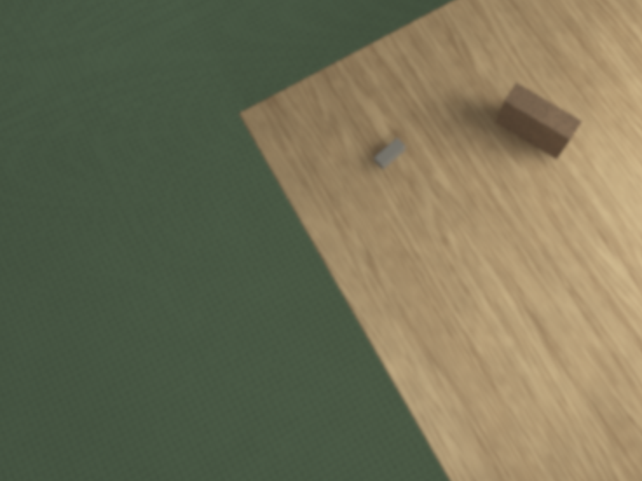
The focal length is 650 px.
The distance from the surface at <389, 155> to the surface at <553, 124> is 26.5 cm.
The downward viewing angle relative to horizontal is 75 deg.
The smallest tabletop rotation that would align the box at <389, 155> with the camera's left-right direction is 41 deg.
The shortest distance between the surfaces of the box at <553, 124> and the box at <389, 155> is 16.1 cm.
